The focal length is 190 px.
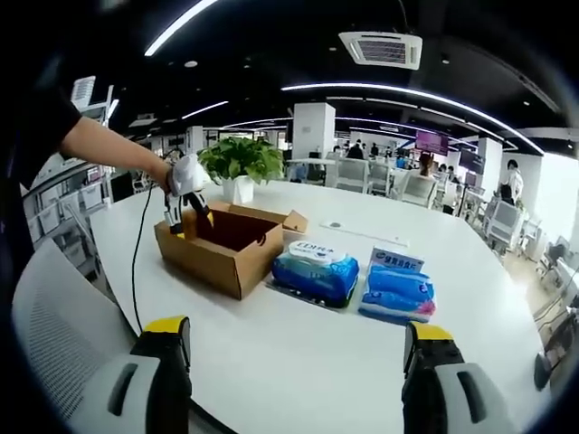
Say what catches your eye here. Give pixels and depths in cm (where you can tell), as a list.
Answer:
- white table (298, 352): 22.6 cm
- green plant (239, 158): 71.5 cm
- box (222, 249)
- black cable (133, 274)

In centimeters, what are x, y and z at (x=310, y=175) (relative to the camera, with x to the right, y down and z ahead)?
(33.6, -151.7, 482.0)

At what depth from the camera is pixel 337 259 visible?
32.3cm

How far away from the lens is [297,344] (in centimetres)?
23.8

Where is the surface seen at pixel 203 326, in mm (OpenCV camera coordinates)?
(-149, 146, 248)

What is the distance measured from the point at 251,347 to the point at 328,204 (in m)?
0.712

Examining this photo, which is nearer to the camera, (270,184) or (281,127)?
(270,184)

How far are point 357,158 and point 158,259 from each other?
2701 millimetres

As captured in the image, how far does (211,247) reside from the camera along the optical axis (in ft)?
1.529

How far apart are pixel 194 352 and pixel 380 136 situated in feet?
22.275

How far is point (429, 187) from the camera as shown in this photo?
1.867 meters

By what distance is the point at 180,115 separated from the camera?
4468 millimetres

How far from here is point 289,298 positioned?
323 millimetres

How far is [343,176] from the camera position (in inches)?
101.80

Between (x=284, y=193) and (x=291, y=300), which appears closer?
(x=291, y=300)

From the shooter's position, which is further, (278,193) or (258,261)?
(278,193)

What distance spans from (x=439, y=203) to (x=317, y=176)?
3.175 m

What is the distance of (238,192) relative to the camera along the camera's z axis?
31.15 inches
